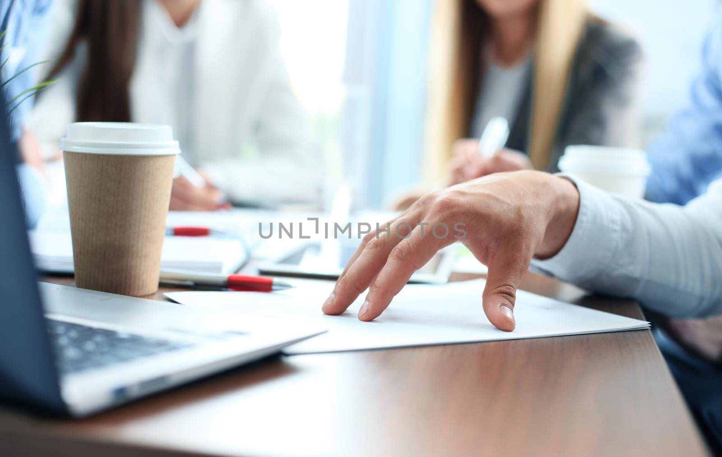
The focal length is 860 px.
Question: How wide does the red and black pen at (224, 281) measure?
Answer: Around 0.010 m

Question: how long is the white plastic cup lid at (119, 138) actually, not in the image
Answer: Around 0.079 m

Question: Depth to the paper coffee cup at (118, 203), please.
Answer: Around 0.614 m

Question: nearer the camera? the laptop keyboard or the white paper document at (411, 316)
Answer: The laptop keyboard

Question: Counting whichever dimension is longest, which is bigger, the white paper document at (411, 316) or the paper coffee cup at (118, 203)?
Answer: The white paper document

